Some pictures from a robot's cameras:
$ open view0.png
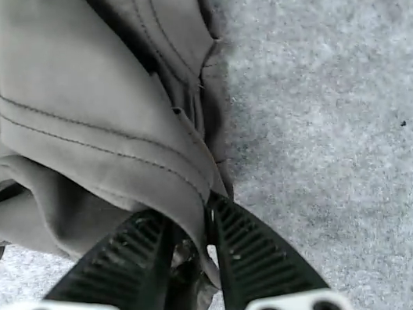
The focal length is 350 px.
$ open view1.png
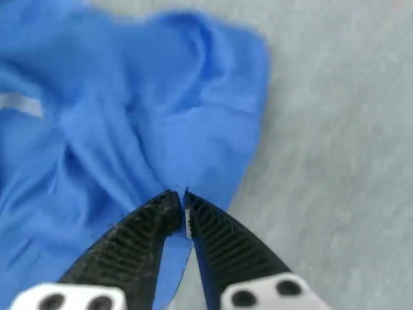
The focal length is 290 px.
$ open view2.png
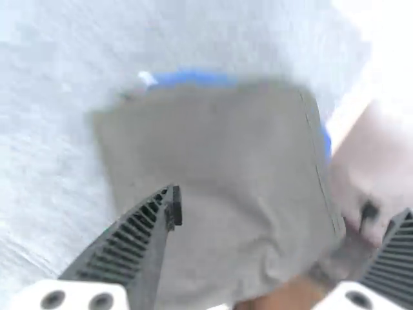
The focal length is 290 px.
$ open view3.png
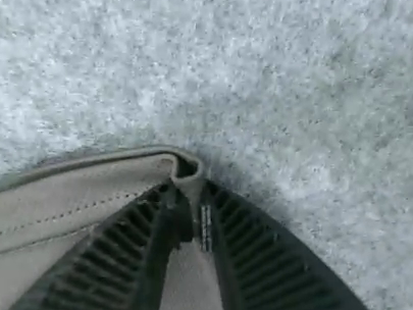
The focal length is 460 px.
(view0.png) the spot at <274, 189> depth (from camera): 21.1 cm.
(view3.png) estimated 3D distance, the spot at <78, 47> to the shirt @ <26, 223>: 5.6 cm.
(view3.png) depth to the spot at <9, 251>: 14.8 cm.
